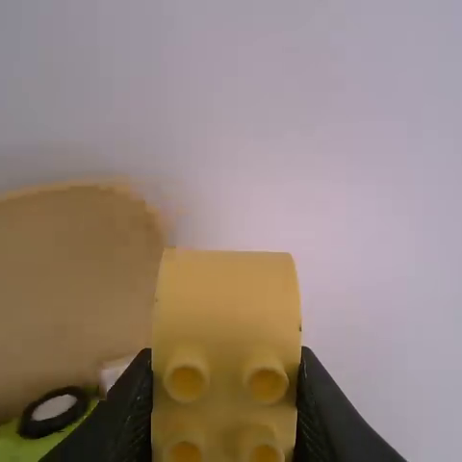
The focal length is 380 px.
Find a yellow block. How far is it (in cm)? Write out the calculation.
Pixel: (227, 313)
Endpoints: (153, 355), (299, 357)
Size in the image = sqrt((299 - 153)^2 + (357 - 355)^2) = 146 px
Real size ≈ 3.3 cm
Depth = focal length * real size / size in the image = 380 * 3.3 / 146 = 8.6 cm
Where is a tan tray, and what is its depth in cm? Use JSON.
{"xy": [28, 286], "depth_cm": 16.1}
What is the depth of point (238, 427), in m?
0.084
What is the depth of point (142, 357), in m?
0.085
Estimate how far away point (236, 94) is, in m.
0.164
